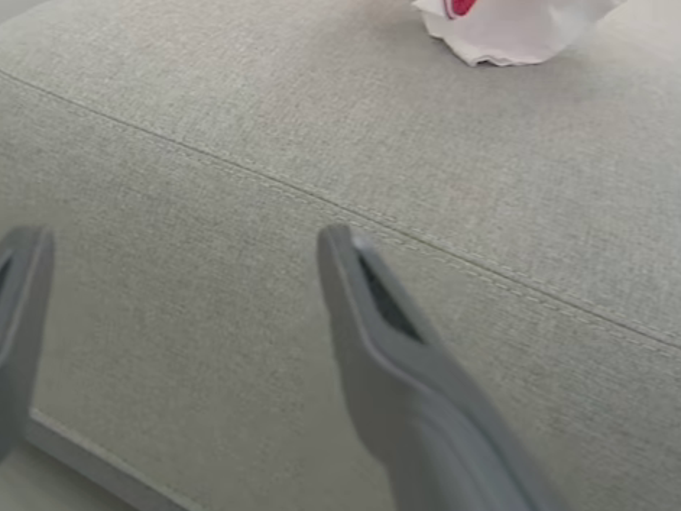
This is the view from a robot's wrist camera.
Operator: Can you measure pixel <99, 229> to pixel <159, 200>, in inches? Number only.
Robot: 1.6
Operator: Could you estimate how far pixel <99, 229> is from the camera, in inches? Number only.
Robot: 14.2
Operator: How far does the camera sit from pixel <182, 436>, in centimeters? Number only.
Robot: 40.2
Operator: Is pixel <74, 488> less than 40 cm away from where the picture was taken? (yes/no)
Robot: no
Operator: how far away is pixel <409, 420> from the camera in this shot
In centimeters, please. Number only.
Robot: 7.3
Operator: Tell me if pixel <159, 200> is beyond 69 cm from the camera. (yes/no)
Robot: no
